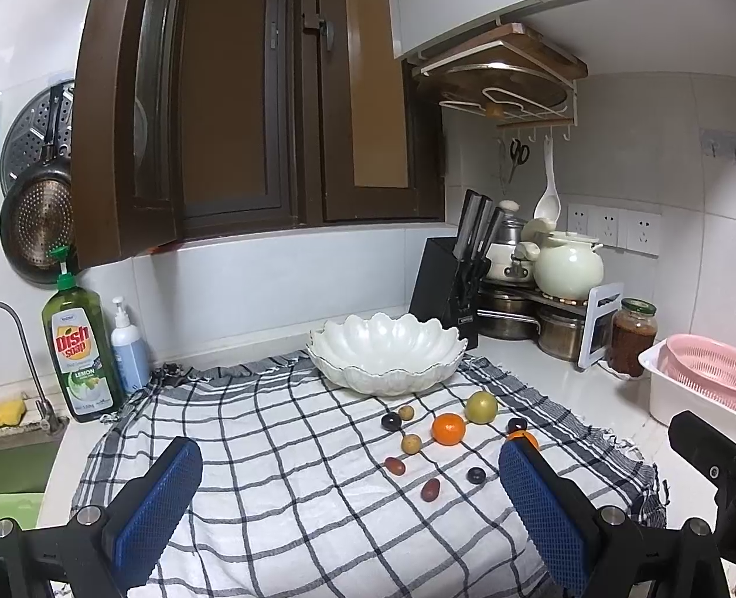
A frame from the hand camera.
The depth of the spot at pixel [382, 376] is 509 millimetres.
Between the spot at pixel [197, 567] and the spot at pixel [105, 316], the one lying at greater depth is the spot at pixel [105, 316].
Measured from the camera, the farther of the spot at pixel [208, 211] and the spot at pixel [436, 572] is the spot at pixel [208, 211].
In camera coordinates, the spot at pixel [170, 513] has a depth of 75 millimetres.
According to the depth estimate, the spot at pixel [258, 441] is 447 millimetres from the camera.
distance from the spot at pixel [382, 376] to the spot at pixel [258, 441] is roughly 200 millimetres
